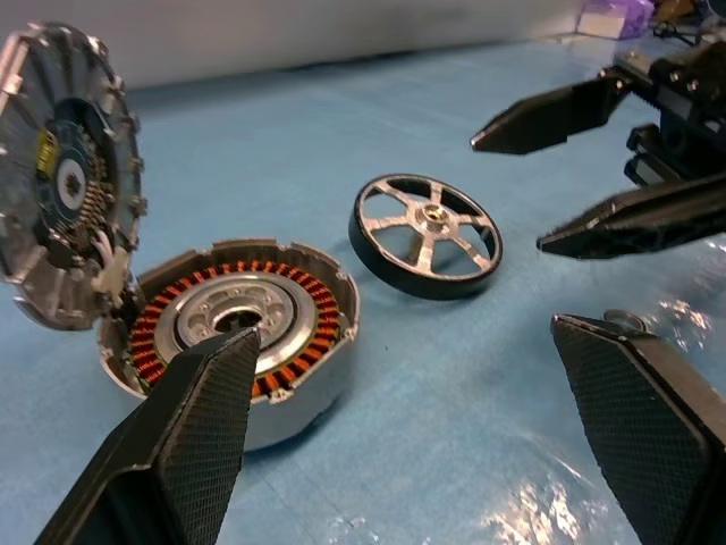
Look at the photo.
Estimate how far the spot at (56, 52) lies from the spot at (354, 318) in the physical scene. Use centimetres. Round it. about 13 cm
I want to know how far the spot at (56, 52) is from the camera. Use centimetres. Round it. about 11 cm
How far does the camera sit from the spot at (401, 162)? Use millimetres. about 406 mm
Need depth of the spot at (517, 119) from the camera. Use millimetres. about 205 mm
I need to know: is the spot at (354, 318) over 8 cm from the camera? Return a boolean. true
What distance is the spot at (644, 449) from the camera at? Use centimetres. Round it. about 7 cm
